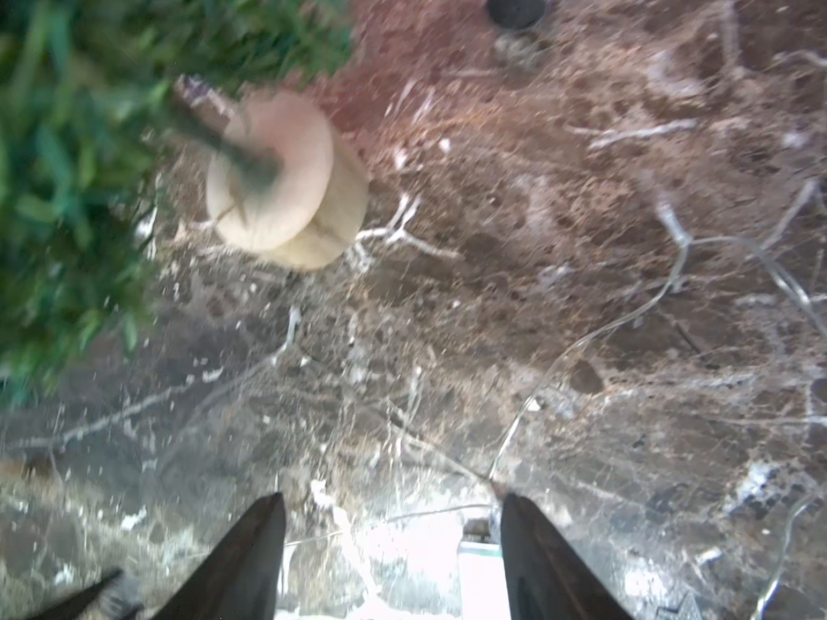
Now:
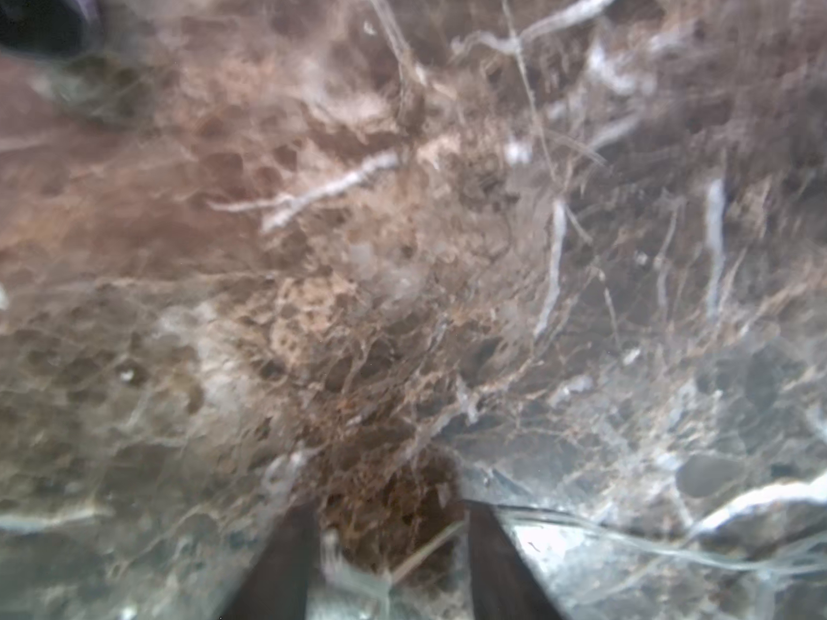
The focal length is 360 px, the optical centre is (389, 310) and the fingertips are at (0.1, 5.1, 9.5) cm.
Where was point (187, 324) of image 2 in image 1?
[529, 184]
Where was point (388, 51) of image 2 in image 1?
[721, 53]
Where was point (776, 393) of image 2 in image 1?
out of view
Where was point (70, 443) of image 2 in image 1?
[456, 221]
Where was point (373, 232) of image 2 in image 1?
[658, 165]
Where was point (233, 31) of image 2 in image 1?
[617, 26]
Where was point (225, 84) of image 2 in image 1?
[599, 58]
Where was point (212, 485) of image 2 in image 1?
[513, 265]
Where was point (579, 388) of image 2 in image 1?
[764, 301]
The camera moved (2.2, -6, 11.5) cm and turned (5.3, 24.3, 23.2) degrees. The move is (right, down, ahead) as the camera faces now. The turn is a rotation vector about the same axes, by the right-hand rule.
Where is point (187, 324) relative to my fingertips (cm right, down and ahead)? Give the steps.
In image 1: (529, 184)
Lens distortion: small
Without the rotation = (529, 184) rotated by (-5.3, -24.3, -23.2) degrees = (323, 212)
Disparity in x = 323 - 187 = 136 px
Pixels from centre = 323 - 389 = -66 px
Depth = (focal length * move right - pixels from centre * move ahead) / disparity = (360 * 2.2 - (-66) * 11.5) / 136 = (792 - (-759)) / 136 = 1551 / 136 = 11.4 cm
Right of the camera = (x - centre x) * depth / focal length = (187 - 389) * 11.4 / 360 = -6.4 cm
Down from the camera = (y - centre y) * depth / focal length = (324 - 310) * 11.4 / 360 = 0.4 cm
Offset = (right, down, depth) - fingertips = (-6.4, 0.4, 11.4) - (0.1, 5.1, 9.5) = (-6.5, -4.7, 1.9) cm
Would closing now pinch that exact spot? no
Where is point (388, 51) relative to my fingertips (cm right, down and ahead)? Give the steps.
In image 1: (721, 53)
Lens distortion: small, but non-square pixels can throw off triangulation
Depth by eye ~ 11.9 cm
Right of the camera ~ 0.0 cm
Down from the camera ~ -8.0 cm
Offset = (right, down, depth) - fingertips = (0.0, -8.0, 11.9) - (0.1, 5.1, 9.5) = (-0.1, -13.1, 2.4) cm
Would closing now pinch that exact spot? no
